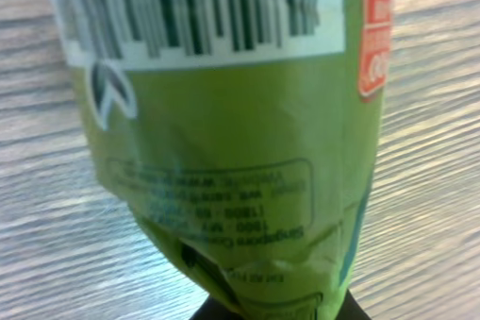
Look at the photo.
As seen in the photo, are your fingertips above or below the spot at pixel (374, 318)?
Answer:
Above.
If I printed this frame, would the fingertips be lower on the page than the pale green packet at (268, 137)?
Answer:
Yes.
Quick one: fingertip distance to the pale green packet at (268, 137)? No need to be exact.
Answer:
Approximately 5 cm.
